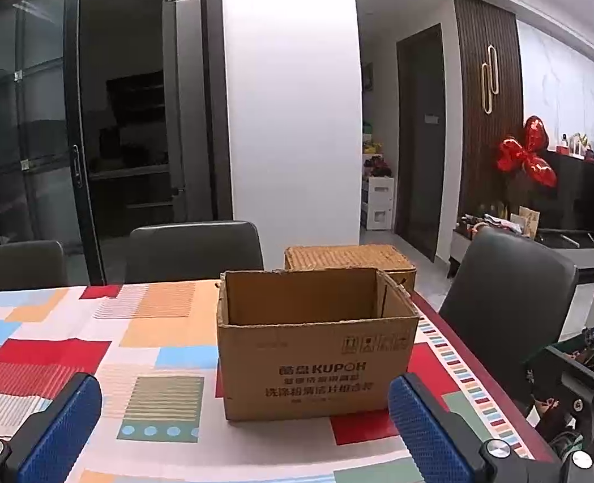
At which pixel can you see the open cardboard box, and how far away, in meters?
(317, 345), 0.371 meters

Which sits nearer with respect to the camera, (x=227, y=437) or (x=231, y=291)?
(x=227, y=437)

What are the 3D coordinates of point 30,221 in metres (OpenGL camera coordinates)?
(-1.446, 0.151, -1.501)

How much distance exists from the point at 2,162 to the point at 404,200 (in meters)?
3.617

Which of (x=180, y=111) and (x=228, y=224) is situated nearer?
(x=228, y=224)

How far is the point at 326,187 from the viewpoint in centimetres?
160.6

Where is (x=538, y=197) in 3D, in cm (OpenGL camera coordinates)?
(208.3, 42.5, -244.8)

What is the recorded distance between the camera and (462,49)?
7.130 ft

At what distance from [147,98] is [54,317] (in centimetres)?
314.0

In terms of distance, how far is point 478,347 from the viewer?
2.766 feet

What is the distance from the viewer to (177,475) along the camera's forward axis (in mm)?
310

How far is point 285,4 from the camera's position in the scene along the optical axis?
1.308m

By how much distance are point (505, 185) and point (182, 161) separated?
246.0 centimetres

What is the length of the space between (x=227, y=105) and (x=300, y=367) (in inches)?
51.46

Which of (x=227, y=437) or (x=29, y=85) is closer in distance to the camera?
(x=227, y=437)

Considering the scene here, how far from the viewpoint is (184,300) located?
71.7 centimetres

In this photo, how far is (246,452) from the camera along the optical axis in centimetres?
35.6

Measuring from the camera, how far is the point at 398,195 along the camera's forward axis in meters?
3.721
